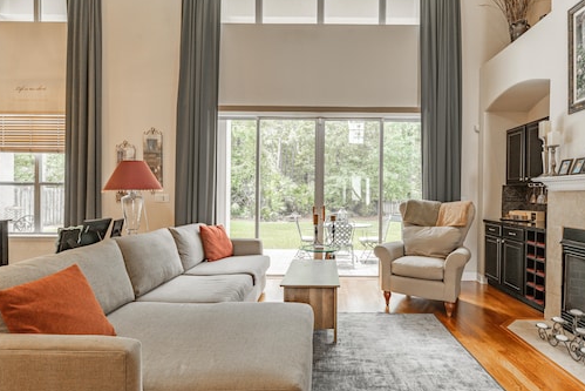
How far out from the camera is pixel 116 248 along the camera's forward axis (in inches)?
110

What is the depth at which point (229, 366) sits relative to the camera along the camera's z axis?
1.58 metres

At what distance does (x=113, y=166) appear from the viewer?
571cm

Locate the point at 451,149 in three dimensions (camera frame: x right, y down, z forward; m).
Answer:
(2.08, -0.60, 5.20)

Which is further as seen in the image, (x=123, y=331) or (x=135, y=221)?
(x=135, y=221)

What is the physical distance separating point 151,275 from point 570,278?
3398mm

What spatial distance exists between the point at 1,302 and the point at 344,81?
469 cm

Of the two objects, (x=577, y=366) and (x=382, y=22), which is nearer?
(x=577, y=366)

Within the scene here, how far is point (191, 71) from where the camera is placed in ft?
18.0

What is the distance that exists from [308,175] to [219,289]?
2.90 meters

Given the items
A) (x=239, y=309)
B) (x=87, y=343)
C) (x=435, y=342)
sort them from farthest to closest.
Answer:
(x=435, y=342) → (x=239, y=309) → (x=87, y=343)

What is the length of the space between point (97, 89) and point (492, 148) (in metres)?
5.25

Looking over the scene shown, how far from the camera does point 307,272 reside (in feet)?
11.2

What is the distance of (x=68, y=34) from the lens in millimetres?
5615

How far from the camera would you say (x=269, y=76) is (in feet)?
18.2

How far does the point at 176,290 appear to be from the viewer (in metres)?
2.99

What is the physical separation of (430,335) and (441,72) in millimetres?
3487

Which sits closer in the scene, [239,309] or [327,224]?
[239,309]

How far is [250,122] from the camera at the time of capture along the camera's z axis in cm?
575

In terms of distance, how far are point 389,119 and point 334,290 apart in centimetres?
327

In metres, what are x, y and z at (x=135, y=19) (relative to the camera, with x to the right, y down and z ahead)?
(-2.10, -2.36, 5.65)

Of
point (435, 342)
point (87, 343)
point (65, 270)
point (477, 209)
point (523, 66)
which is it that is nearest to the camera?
point (87, 343)

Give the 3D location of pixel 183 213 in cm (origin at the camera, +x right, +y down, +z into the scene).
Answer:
(-142, 23, 547)
